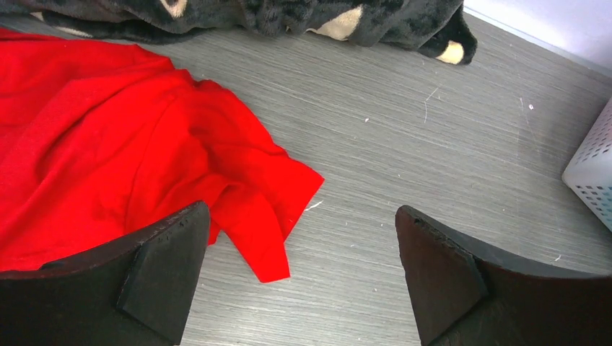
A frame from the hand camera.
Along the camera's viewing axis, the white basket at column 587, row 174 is 15.2 inches out.
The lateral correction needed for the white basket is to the right.
